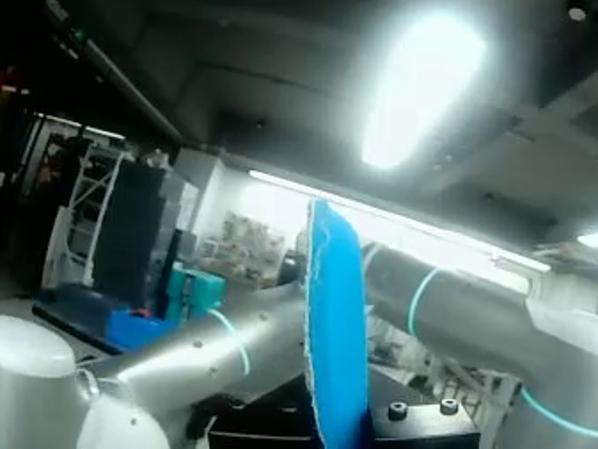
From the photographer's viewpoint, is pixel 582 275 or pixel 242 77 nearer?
pixel 242 77

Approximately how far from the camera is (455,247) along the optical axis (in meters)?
5.53

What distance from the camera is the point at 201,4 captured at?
9.741ft

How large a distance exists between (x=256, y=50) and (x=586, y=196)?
14.318 ft

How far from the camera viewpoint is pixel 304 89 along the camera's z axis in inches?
158.20

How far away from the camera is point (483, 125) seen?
350.6cm

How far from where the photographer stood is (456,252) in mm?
5521

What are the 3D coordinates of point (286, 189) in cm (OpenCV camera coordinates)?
(-20.1, -56.5, 598.7)

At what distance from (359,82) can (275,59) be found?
895 millimetres

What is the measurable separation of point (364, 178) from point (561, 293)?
13.233 feet

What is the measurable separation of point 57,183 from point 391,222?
4.89m

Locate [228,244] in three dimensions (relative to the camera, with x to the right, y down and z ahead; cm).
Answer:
(-114.1, 30.9, 595.2)

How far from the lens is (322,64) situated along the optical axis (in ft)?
11.24

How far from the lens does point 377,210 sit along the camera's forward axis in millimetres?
5619

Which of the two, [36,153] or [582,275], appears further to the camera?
[582,275]

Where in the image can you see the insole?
(336,382)

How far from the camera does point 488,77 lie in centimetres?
269.9

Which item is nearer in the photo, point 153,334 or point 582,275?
point 153,334
